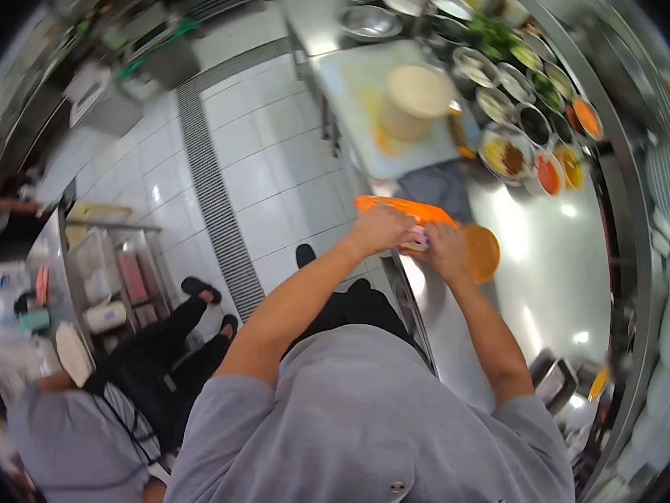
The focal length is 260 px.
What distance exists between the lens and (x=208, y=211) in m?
1.46

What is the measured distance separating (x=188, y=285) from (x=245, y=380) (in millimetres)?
1401

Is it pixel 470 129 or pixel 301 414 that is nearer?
pixel 301 414

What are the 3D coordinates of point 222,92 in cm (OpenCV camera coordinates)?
(-75.8, -108.8, 137.9)

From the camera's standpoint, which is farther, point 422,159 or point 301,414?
point 422,159

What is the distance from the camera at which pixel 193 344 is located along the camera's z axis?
57.17 inches

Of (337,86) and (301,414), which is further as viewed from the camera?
(337,86)

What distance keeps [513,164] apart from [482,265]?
10.62 inches

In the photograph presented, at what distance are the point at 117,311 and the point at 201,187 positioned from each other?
3.038 ft

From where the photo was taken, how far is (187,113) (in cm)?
142.2

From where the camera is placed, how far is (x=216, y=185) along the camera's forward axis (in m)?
1.47

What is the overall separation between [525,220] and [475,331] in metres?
1.62

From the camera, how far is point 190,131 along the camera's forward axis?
4.668 ft

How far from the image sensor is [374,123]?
55.3cm

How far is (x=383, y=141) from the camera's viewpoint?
0.56 meters

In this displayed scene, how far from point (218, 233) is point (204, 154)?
555 mm

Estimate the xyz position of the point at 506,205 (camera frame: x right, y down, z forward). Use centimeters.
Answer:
(120.6, -33.7, 150.4)

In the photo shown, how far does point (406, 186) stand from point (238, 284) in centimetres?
122.4

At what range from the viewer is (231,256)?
147.5 cm

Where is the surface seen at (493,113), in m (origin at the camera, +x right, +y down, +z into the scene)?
(0.416, -0.373, 0.515)

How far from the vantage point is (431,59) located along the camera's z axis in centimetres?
54.2
